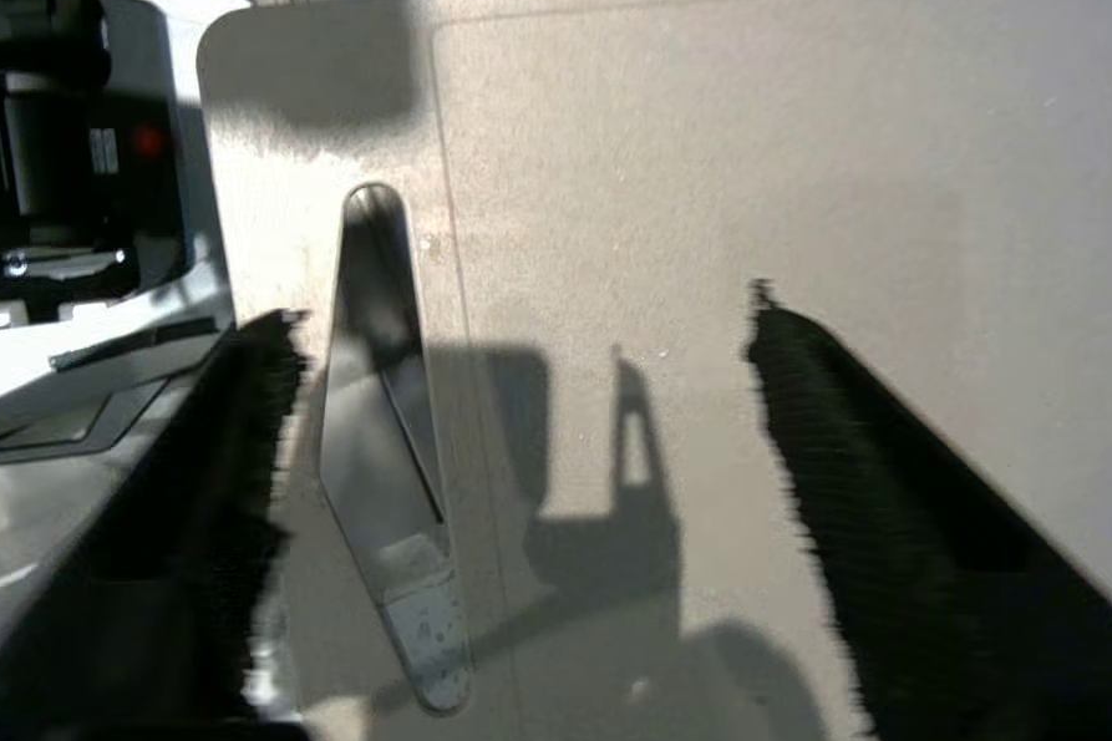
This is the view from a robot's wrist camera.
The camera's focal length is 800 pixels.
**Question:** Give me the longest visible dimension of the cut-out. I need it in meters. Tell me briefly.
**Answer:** Roughly 0.133 meters.

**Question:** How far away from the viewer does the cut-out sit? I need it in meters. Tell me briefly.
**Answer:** Estimated at 0.225 meters.

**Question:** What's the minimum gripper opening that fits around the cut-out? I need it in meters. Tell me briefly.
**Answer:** Around 0.032 meters across.

